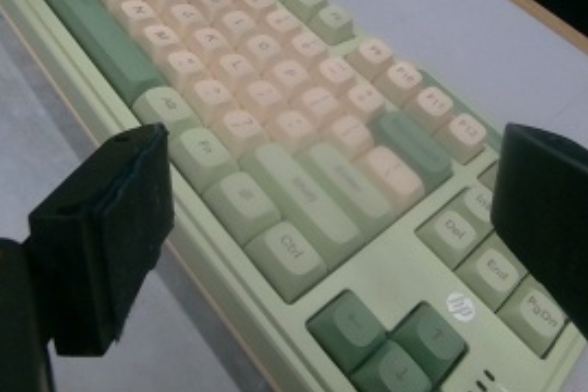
Any idea how wide the Ctrl key at (284, 255) is? No need to be exact. Tell me briefly. roughly 21 millimeters
How far is it from the keyboard at (375, 297) over to the Ctrl key at (284, 255)? No need to be exact. Answer in a sentence. It's about 33 millimeters.
Work out which of the green space bar and the keyboard at (375, 297) is closer to the camera. Answer in a sentence. Pretty sure it's the keyboard.
